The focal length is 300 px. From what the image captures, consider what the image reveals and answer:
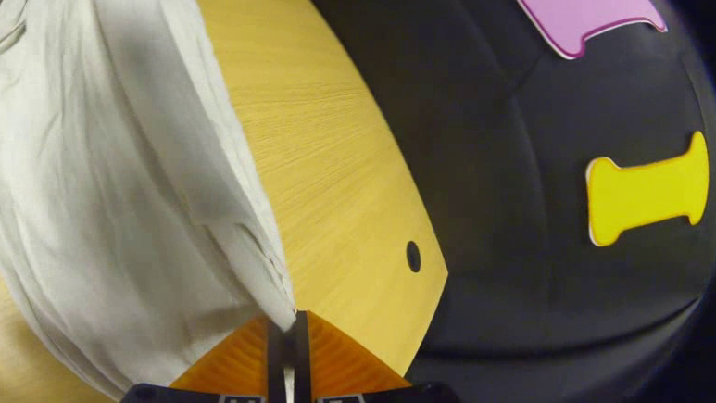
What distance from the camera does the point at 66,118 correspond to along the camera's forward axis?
0.307 ft

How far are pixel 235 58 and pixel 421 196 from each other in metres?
0.433

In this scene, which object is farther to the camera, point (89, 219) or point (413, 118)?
point (413, 118)

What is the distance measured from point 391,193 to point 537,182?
28.1 centimetres

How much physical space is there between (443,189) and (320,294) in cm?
37.2

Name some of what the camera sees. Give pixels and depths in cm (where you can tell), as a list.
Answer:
- black cloth wall (488,153): 48.6 cm
- table (322,125)

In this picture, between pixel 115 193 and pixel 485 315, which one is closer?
pixel 115 193

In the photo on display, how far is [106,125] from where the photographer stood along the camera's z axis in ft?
0.373

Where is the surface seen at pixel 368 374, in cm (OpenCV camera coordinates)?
(0.8, 6.7, 8.7)

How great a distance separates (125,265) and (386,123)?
19.34 inches

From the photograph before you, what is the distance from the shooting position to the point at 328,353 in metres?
0.102

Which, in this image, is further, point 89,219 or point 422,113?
point 422,113

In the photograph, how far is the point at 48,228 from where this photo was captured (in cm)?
8.2

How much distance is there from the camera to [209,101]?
189mm

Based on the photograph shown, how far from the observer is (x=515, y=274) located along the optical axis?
0.547 metres

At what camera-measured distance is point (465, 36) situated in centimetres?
40.1

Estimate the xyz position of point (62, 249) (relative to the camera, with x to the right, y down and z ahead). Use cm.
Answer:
(-13.7, 3.0, 8.6)

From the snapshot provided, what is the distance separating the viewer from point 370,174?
0.406 metres
